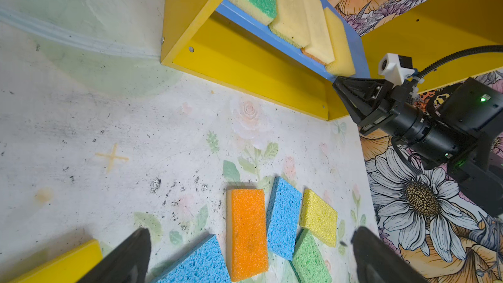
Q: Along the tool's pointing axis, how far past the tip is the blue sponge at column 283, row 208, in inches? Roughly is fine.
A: 9 inches
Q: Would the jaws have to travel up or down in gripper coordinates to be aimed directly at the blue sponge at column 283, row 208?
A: down
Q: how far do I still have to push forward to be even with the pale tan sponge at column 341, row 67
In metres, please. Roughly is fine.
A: 0.31 metres
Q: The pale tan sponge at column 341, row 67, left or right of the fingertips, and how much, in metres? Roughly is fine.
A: right: 0.16 metres
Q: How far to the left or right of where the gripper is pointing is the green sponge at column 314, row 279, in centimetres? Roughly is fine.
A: right: 12 centimetres
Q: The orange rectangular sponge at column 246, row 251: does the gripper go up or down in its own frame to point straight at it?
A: down
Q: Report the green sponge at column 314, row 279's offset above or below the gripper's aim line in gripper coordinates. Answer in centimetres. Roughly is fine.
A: down: 34 centimetres
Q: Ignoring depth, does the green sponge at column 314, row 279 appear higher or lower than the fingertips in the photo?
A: lower
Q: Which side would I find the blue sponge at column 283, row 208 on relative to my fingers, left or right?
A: right
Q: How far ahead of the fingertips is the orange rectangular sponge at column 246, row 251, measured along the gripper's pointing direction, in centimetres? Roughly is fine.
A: 14 centimetres
